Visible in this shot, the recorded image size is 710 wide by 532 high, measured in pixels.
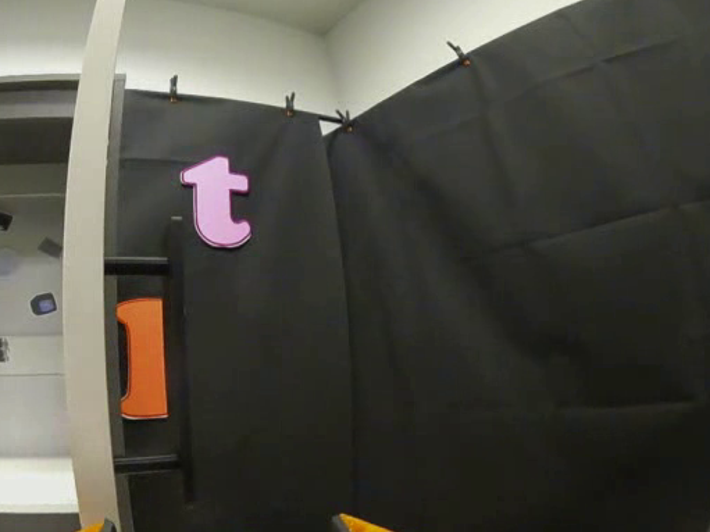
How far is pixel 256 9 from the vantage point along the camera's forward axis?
221.1 cm

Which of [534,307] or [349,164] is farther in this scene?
[349,164]

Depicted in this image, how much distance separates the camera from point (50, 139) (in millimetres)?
619

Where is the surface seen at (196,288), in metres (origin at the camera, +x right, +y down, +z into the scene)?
(-0.380, 0.058, 1.017)

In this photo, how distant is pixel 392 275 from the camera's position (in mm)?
1171

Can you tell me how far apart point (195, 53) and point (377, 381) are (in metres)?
1.946

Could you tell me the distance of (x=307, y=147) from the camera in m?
1.401

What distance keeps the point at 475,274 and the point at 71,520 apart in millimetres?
1001

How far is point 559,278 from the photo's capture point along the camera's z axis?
798 mm

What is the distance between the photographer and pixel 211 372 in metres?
0.971

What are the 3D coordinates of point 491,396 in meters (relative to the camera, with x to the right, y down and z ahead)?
(0.296, 0.286, 0.856)

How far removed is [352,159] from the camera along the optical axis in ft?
4.595

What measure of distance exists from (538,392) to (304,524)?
716 mm

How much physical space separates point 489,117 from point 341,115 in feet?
2.241

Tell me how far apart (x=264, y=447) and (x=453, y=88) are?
1162 mm

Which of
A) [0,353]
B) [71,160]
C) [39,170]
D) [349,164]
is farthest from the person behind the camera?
[349,164]

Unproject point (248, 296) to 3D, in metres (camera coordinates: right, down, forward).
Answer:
(-0.270, 0.087, 1.096)

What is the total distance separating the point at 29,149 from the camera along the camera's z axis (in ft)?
2.080

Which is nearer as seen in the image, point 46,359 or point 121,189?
point 46,359

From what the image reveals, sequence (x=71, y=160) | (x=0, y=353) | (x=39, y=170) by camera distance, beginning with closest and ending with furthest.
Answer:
1. (x=71, y=160)
2. (x=0, y=353)
3. (x=39, y=170)

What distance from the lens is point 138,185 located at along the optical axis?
999mm

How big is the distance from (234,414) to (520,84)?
44.47 inches
